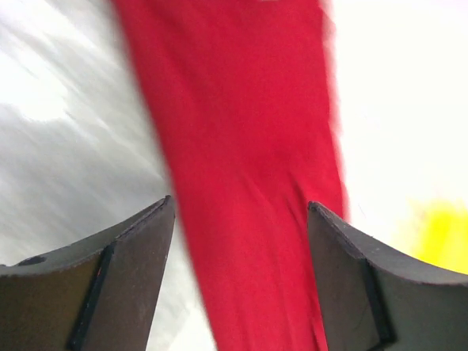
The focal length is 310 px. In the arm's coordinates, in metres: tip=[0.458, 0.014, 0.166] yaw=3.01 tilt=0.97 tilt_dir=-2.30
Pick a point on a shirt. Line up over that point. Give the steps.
Shirt: pixel (246, 177)
Spot straight below the gripper: (132, 171)
Gap right in the image ≈ 0.120 m
Gap up in the image ≈ -0.014 m
Image right, in the arm's axes = (cos(yaw), sin(yaw)) = (cos(3.01), sin(3.01)) = (-0.991, 0.131)
Image up, in the arm's axes = (-sin(yaw), cos(yaw)) = (-0.131, -0.991)
Move = gap right × image right + gap up × image up = 0.120 × (-0.991, 0.131) + (-0.014) × (-0.131, -0.991) = (-0.117, 0.030) m
New position = tip + move = (0.458, 0.014) + (-0.117, 0.030) = (0.341, 0.044) m
Length of the move = √((-0.117)² + 0.030²) = 0.121 m
Lined up already (within 0.02 m)? 0.121 ≥ 0.02, so no
